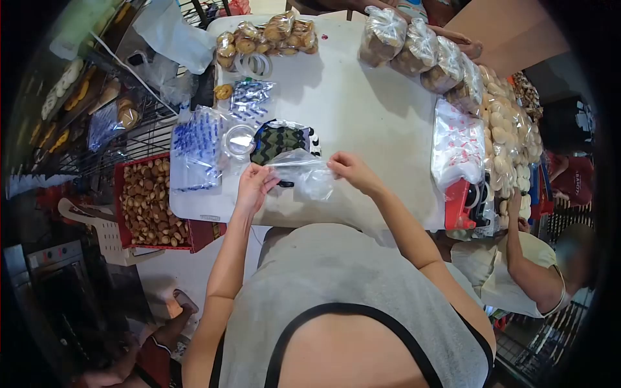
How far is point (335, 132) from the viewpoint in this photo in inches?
21.05

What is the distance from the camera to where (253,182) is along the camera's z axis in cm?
40.4

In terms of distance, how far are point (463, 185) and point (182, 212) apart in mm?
839

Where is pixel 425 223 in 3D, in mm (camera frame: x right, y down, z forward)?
(384, 83, 547)

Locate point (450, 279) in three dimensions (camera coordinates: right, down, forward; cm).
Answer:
(25.6, 14.4, 25.6)

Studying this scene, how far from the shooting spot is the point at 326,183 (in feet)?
1.36

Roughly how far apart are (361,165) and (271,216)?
10.64 inches

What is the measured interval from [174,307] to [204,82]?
64.55 inches

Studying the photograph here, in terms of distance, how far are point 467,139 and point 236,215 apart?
73.1 centimetres

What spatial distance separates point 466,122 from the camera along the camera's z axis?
0.50m

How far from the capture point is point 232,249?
14.35 inches

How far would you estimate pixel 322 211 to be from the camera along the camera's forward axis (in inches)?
19.89

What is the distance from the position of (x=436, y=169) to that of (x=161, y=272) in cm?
182.2

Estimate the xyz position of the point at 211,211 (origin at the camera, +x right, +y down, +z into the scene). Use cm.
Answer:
(-25.6, 4.0, 50.7)

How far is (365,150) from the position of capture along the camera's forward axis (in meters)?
0.54

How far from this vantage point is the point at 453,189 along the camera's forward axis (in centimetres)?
49.2

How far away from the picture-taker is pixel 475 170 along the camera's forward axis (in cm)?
41.2

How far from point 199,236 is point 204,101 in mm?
568
